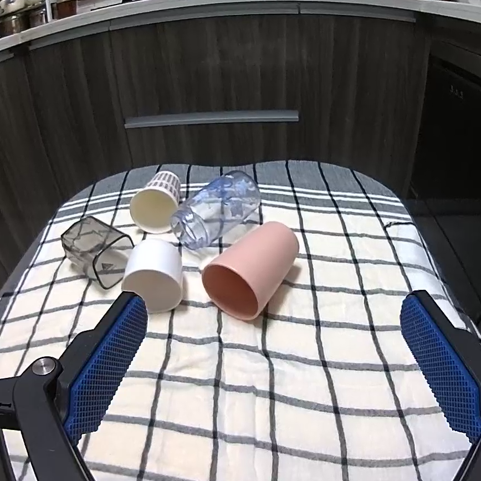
the pink cup at (x=245, y=276) est. width: 6.6 cm
max dimension of the pink cup at (x=245, y=276): 11.7 cm
the white cup at (x=152, y=276)–the pink cup at (x=245, y=276) distance: 9.8 cm
farther of the checked cloth and the pink cup at (x=245, y=276): The pink cup
